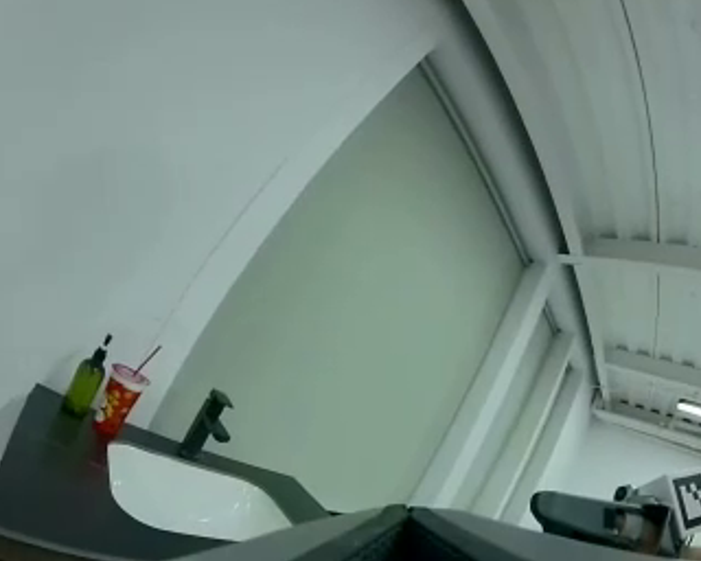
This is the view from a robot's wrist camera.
Query: Based on this photo, what's the distance between the spot at pixel x=465, y=237 and the spot at pixel x=406, y=367, in feet?
Result: Around 2.6 ft.
Query: So how far away from us is the spot at pixel x=406, y=367 in this picture, in feet?
Result: Around 5.2 ft.
Query: Which is the more faraway one, the spot at pixel x=220, y=540 or the spot at pixel x=145, y=329?
Result: The spot at pixel x=145, y=329.
Query: Between the spot at pixel x=187, y=476 and the spot at pixel x=439, y=285, what's closest to the camera?
Result: The spot at pixel x=187, y=476.
